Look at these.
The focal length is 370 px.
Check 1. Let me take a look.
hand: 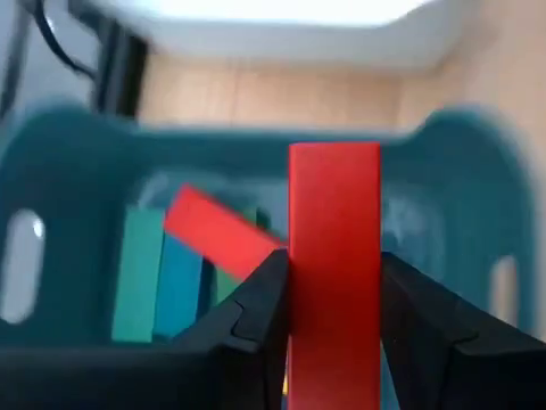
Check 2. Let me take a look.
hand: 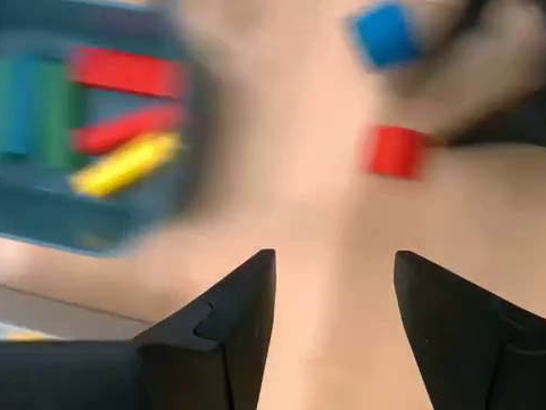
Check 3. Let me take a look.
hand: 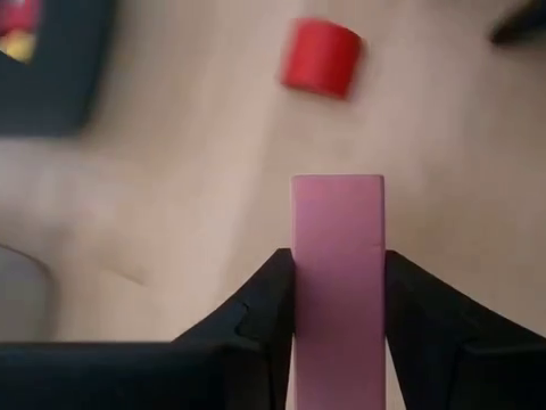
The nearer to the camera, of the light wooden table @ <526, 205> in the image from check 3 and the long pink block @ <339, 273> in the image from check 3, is the long pink block.
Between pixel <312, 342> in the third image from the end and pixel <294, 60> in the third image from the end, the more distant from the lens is pixel <294, 60> in the third image from the end.
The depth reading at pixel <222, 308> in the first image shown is 0.073 meters.
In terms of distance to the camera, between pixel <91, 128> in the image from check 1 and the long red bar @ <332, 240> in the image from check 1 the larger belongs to pixel <91, 128> in the image from check 1.
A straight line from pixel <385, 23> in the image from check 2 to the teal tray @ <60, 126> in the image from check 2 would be 0.230 meters long.
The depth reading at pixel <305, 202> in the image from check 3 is 0.092 meters.
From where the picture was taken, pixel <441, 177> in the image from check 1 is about 0.151 meters away.
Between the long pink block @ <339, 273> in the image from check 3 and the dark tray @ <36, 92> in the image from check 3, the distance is 0.183 meters.
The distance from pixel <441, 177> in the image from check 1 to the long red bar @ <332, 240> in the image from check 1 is 0.086 meters.
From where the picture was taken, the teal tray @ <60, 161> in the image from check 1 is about 0.174 meters away.
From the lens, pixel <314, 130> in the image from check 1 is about 0.203 meters away.
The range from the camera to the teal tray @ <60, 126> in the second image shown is 0.270 meters.
